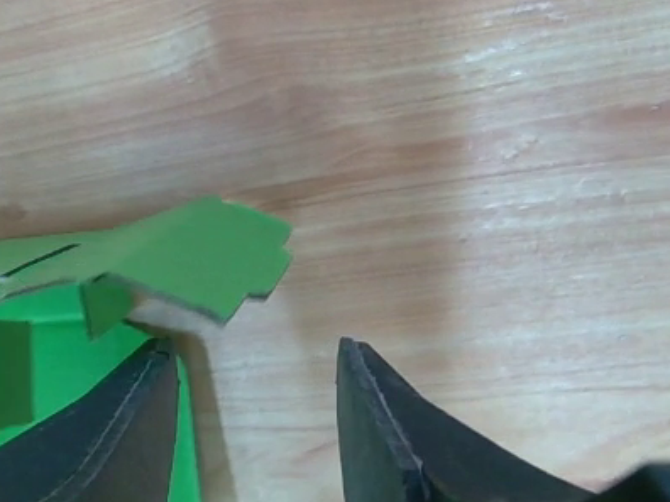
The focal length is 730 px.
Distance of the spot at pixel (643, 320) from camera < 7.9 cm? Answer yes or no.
No.
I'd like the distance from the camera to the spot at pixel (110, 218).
19.2 cm.
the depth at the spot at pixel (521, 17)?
17.3 cm.
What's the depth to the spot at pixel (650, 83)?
17.3 cm.
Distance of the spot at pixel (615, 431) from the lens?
18.9 cm.
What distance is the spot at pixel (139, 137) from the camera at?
18.7 cm.
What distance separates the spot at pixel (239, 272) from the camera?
14.4 cm.
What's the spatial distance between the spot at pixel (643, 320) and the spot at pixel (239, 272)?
10.2 cm.
